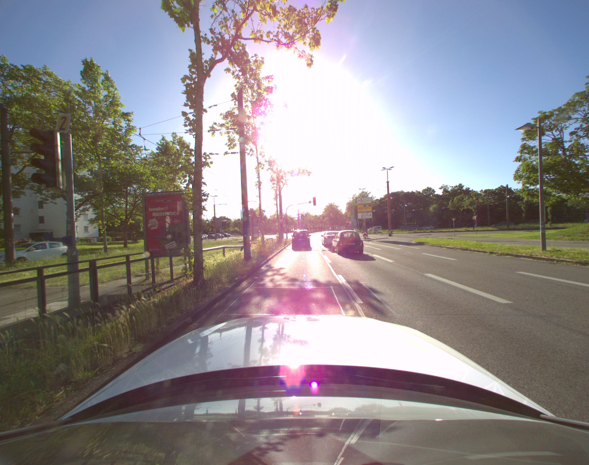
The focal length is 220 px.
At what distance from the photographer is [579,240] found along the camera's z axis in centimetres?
1433

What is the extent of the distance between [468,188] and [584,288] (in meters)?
80.7

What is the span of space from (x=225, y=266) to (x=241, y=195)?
17.0ft

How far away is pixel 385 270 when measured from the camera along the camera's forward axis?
8089mm

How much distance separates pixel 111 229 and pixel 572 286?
91284 millimetres

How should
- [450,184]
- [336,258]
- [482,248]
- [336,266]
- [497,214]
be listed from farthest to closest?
[450,184], [497,214], [482,248], [336,258], [336,266]

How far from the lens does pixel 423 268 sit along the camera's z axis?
8.40 meters

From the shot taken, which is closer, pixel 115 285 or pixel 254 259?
pixel 115 285

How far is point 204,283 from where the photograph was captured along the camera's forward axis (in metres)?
5.52

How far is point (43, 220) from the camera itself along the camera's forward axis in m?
40.0

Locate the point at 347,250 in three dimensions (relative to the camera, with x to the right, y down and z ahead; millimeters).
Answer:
(3225, 1271, 14546)

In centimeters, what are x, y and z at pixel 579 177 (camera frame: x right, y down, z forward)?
(2195, -416, 1720)

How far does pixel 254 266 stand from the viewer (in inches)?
343

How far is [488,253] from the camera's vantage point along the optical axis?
12.1 metres

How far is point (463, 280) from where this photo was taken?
6360mm

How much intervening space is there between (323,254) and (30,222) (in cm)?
5430

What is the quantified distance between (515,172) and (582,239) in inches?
373

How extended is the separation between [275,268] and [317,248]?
34.0 ft

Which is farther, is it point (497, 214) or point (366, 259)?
point (497, 214)

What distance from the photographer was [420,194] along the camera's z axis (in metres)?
74.3

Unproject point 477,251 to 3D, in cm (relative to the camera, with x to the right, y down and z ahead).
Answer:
(1061, 120, 1306)

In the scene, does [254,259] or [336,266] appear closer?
[336,266]

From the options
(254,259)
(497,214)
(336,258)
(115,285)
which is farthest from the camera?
(497,214)
